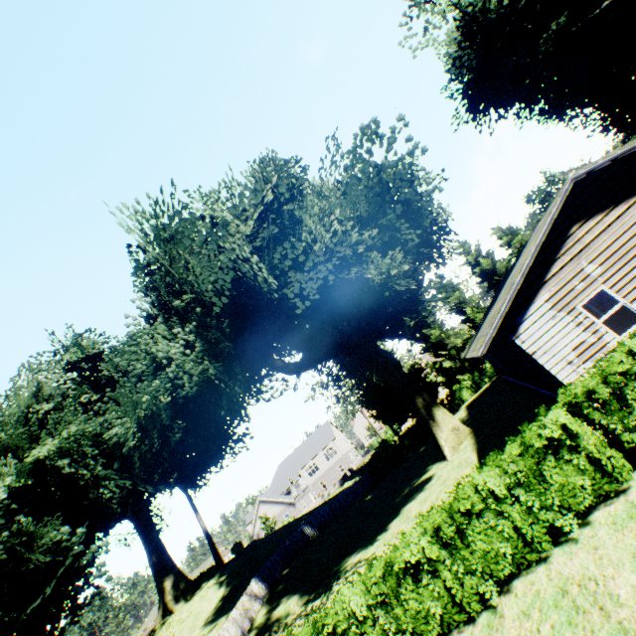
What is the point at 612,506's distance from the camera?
632cm

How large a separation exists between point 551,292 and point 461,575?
9.11m

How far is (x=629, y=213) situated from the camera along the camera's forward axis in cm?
1036

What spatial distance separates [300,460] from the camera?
69.1 meters

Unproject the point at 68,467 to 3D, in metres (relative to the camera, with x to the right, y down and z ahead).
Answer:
(-17.14, 10.26, 21.81)

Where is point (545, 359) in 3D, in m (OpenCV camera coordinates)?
(7.70, 1.40, 10.79)

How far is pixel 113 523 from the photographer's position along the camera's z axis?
2855cm

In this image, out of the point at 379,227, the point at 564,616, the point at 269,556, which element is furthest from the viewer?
the point at 269,556

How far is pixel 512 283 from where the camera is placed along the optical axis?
1112cm

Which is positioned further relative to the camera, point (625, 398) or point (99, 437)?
point (99, 437)

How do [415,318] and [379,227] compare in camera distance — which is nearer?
[379,227]

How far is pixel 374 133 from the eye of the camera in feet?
58.9

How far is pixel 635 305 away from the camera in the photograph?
10.0 meters

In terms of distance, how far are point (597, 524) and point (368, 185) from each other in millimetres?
17554

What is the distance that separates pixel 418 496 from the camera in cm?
1720

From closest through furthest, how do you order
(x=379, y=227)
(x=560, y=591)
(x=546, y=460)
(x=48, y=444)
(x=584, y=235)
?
(x=560, y=591)
(x=546, y=460)
(x=584, y=235)
(x=379, y=227)
(x=48, y=444)

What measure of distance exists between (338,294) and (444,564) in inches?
426

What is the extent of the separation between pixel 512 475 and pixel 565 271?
302 inches

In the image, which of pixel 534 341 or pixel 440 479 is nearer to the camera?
pixel 534 341

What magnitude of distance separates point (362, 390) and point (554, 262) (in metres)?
39.6

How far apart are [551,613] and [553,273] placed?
9569 mm

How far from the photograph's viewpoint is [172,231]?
11266mm

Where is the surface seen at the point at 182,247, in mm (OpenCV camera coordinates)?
(-4992, -2578, 11703)
